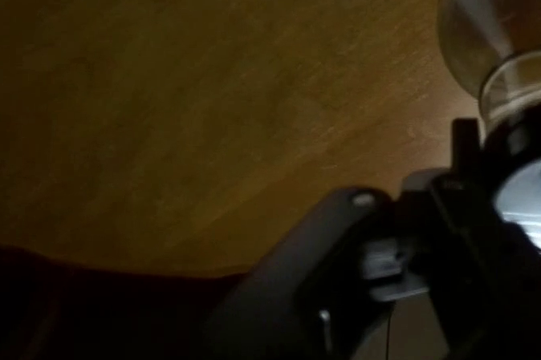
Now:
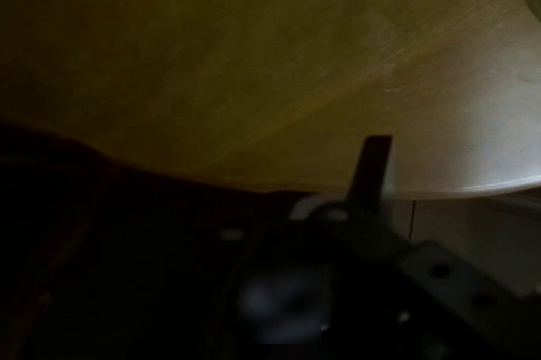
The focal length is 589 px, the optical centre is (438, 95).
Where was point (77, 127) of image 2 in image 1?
[18, 234]
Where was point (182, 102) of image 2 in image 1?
[121, 199]
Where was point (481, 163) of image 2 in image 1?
hidden
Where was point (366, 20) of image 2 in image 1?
[292, 104]
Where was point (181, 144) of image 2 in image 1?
[125, 240]
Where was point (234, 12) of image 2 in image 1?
[161, 109]
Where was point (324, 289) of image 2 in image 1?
on the gripper
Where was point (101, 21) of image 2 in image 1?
[28, 130]
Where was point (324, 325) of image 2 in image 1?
on the gripper
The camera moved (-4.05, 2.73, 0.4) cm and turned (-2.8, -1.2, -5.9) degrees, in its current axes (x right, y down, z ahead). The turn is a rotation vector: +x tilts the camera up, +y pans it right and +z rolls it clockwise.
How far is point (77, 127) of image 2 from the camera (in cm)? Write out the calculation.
Match in image 1: (18, 234)
Lens distortion: small
Without the rotation = (18, 234) rotated by (2.8, 1.2, 5.9) degrees = (29, 160)
Parallax in x = 29 - 77 = -48 px
Pixels from centre = 29 - 438 = -409 px
Depth = (focal length * move right - pixels from centre * move ahead) / parallax = (589 * (-4.05) - (-409) * 0.4) / (-48) = (-2385.45 - (-163.6)) / (-48) = -2221.85 / (-48) = 46.3 cm
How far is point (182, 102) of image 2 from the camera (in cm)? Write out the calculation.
Match in image 1: (121, 199)
Lens distortion: small
Without the rotation = (121, 199) rotated by (2.8, 1.2, 5.9) degrees = (131, 137)
Parallax in x = 131 - 182 = -51 px
Pixels from centre = 131 - 438 = -307 px
Depth = (focal length * move right - pixels from centre * move ahead) / parallax = (589 * (-4.05) - (-307) * 0.4) / (-51) = (-2385.45 - (-122.8)) / (-51) = -2262.65 / (-51) = 44.4 cm
